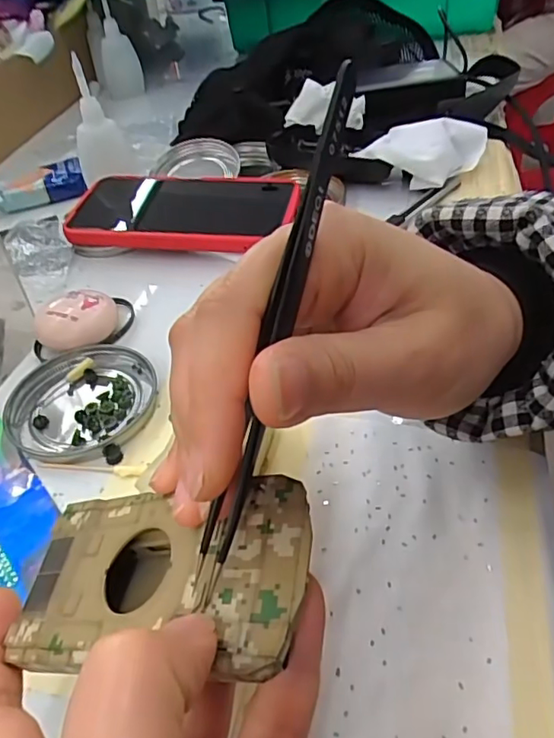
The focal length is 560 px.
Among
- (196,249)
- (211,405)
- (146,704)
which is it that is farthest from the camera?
(196,249)

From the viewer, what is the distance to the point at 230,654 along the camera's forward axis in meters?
0.127

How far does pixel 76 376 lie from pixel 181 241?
126 millimetres

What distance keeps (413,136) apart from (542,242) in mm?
282

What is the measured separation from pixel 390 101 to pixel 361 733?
0.479 m

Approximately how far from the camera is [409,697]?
7.54 inches

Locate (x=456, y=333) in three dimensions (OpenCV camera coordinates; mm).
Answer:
(50, -10, 156)

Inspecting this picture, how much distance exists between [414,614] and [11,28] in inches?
26.42

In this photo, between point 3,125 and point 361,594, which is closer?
point 361,594

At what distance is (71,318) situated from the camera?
0.329 metres

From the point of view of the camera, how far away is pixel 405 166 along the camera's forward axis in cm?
42.2

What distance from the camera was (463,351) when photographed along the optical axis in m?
0.156

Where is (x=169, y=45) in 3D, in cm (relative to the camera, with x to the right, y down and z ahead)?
(-16.9, -50.9, 88.4)

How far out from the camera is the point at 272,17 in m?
0.672

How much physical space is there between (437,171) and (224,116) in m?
0.224

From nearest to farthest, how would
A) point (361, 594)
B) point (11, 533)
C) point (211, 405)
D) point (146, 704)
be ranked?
point (146, 704) → point (211, 405) → point (361, 594) → point (11, 533)

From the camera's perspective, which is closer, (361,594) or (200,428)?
(200,428)

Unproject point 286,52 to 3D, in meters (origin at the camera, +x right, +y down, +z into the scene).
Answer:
(0.011, -0.353, 0.628)

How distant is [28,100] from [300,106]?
0.978ft

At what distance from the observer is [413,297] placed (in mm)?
155

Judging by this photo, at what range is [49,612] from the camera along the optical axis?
165 millimetres

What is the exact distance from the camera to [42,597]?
6.70 inches

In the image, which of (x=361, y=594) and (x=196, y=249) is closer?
(x=361, y=594)
